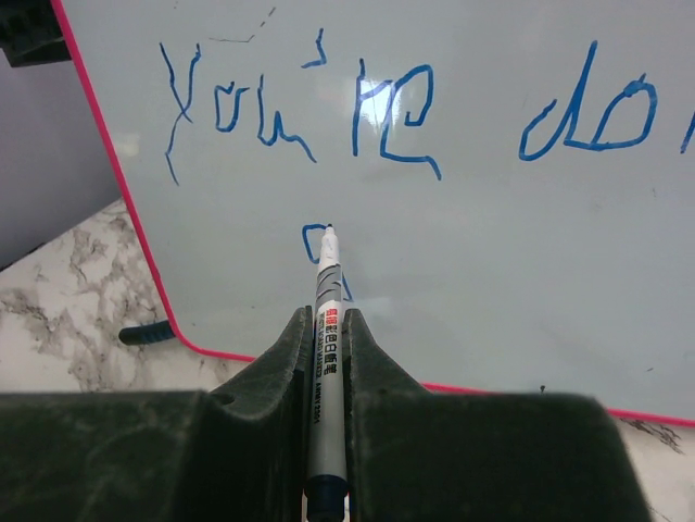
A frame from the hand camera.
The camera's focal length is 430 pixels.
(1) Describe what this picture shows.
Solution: A dark gripper holds a marker against a whiteboard with blue handwriting and a pinkish-red edge, resting on a marbled surface.
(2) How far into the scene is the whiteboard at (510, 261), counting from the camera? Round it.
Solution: 9 inches
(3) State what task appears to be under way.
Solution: The gripper is writing on a whiteboard with a marker.
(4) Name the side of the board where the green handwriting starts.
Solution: The handwriting is blue, not green; it starts at the left.
